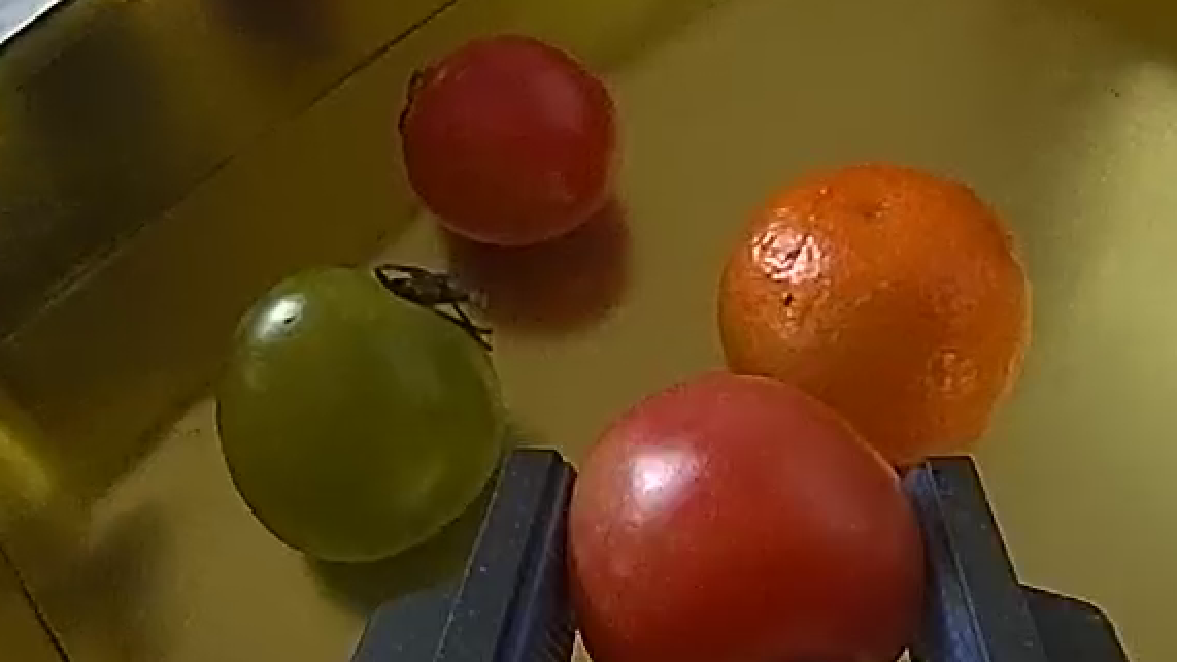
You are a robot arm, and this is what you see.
Query: The arm nudges the orange at pixel [875, 312] directly toward the small red tomato at pixel [508, 141]. In which image direction does the orange at pixel [875, 312] move, left or right?
Result: Left
Query: Suppose the orange at pixel [875, 312] gets nudged to the right in the picture; would it end up more centred?
Result: No
Query: Pushing it away from the image centre, which direction does the green tomato at pixel [359, 415] go: left or right?
Result: Left
Query: When a scanner sweeps this picture from top to bottom, does it reach the green tomato at pixel [359, 415] later than the orange at pixel [875, 312]?
Result: Yes
Query: If the image were rotated by four quarter turns, would the green tomato at pixel [359, 415] sit on the left or right?
Result: Left
